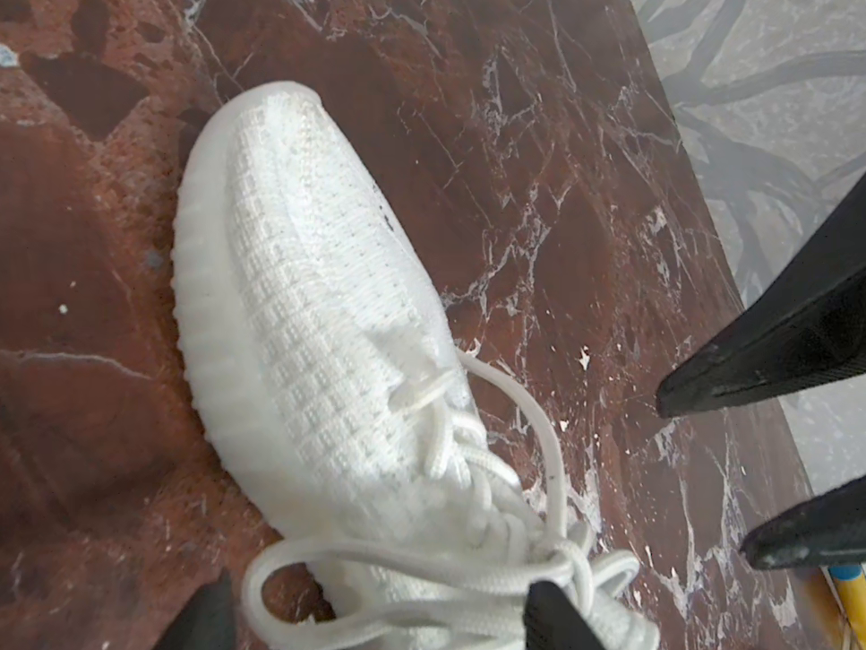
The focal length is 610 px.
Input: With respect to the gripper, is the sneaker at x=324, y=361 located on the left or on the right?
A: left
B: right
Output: A
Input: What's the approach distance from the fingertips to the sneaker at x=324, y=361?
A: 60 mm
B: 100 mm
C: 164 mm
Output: A
